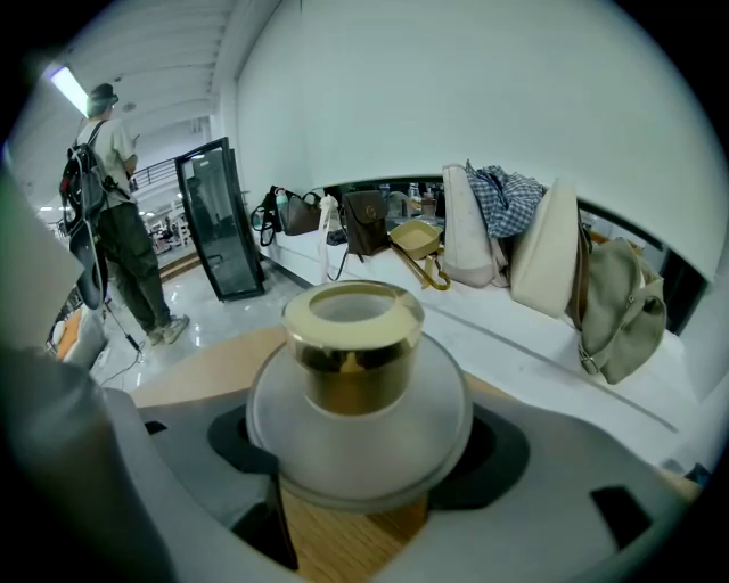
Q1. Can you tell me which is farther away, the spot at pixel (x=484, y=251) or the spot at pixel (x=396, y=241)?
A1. the spot at pixel (x=396, y=241)

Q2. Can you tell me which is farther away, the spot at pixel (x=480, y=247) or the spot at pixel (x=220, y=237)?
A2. the spot at pixel (x=220, y=237)

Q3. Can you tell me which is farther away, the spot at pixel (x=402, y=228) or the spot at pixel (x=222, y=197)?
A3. the spot at pixel (x=222, y=197)

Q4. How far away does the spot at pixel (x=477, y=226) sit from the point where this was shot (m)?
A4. around 0.289 m

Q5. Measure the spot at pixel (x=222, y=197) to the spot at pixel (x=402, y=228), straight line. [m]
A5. around 1.084 m

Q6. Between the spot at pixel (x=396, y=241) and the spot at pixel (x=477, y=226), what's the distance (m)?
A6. around 0.288 m

